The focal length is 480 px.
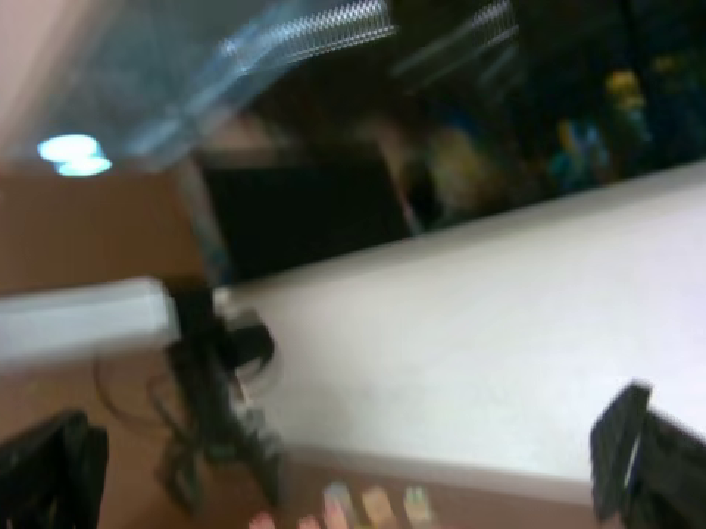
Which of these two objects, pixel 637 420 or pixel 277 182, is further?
pixel 277 182

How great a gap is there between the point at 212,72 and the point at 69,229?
41.2 centimetres

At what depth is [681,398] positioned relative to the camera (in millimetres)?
590

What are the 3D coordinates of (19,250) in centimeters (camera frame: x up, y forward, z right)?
(2.5, 81.0, -59.2)

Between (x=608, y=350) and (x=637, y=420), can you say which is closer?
(x=637, y=420)

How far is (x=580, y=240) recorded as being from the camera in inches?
24.79

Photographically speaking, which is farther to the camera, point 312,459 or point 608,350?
point 312,459

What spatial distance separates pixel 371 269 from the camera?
0.867 m

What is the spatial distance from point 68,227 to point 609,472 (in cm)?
99.6

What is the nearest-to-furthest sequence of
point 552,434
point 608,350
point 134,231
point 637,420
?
point 637,420
point 608,350
point 552,434
point 134,231

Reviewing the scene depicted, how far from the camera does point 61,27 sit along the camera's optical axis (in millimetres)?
657

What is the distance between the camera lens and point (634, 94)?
580 millimetres

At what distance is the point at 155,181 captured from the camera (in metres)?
1.041

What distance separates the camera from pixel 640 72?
0.574 m

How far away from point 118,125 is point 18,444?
0.878 meters

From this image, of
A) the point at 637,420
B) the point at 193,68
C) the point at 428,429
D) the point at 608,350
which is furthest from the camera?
the point at 428,429

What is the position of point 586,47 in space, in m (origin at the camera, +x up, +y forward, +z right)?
(0.269, 0.602, 0.288)

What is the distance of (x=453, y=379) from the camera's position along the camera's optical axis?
2.615ft

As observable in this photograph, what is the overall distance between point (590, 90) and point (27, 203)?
0.932 metres

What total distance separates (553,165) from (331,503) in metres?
0.612

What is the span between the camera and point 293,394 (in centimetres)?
109.5

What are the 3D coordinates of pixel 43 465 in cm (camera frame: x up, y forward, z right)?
(-3.2, 7.2, -4.9)

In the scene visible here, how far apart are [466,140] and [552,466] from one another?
50.0 centimetres
